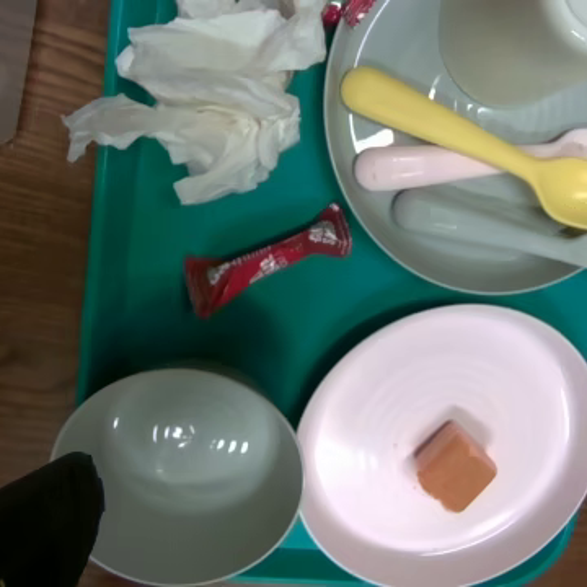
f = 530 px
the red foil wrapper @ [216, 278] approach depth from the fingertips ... 16.0 centimeters
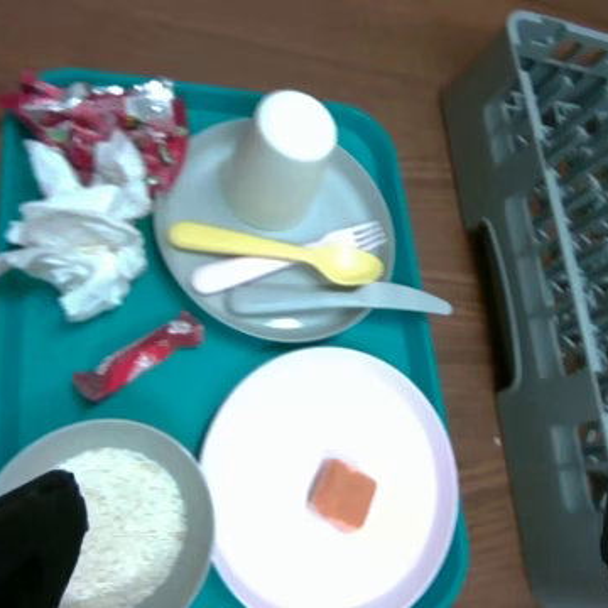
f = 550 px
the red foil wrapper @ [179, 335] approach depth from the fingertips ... 24.9 centimeters
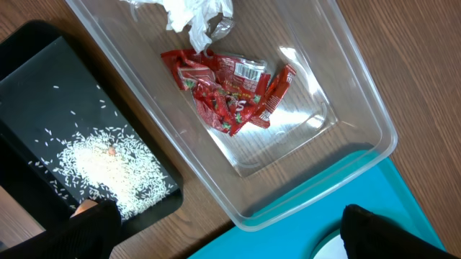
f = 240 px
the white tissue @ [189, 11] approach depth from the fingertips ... 19.4 centimeters
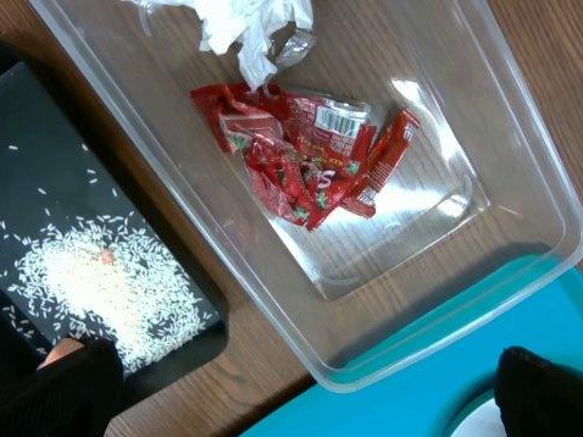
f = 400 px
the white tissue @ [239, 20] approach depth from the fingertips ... 19.4 centimeters
